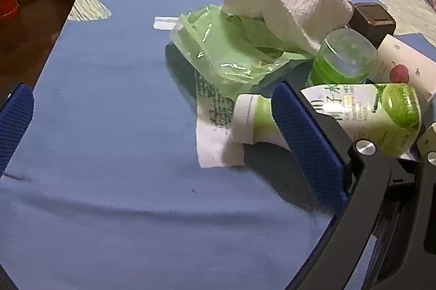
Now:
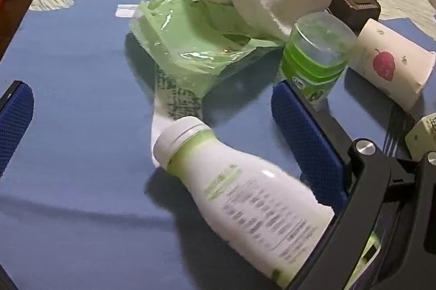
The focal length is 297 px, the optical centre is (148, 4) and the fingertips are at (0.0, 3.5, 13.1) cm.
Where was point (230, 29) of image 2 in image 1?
[262, 42]
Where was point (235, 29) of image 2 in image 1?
[266, 42]
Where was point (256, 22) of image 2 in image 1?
[287, 36]
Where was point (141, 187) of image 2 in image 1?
[185, 188]
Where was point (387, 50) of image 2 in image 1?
[402, 63]
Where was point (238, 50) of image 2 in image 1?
[272, 62]
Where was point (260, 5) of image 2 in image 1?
[293, 21]
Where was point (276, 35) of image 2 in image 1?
[305, 48]
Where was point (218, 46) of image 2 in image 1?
[253, 58]
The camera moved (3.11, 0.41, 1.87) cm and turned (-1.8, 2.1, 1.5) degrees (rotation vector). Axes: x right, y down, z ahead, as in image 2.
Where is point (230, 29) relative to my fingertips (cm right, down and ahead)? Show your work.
In image 1: (262, 42)
Lens distortion: too large to triangulate
Depth ~ 28.1 cm
Right of the camera ~ 8.0 cm
Down from the camera ~ 2.4 cm
Offset = (right, down, depth) - fingertips = (8.0, 2.4, 28.1) - (0.0, 3.5, 13.1) = (8.0, -1.1, 15.0) cm
If I closed now, would that point be between the fingertips? no
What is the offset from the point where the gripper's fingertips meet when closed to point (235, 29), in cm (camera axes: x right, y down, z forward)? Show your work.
In image 1: (266, 42)
Lens distortion: too large to triangulate
Depth ~ 27.7 cm
Right of the camera ~ 8.4 cm
Down from the camera ~ 2.4 cm
Offset = (right, down, depth) - fingertips = (8.4, 2.4, 27.7) - (0.0, 3.5, 13.1) = (8.4, -1.1, 14.6) cm
If I closed now, would that point be between the fingertips? no
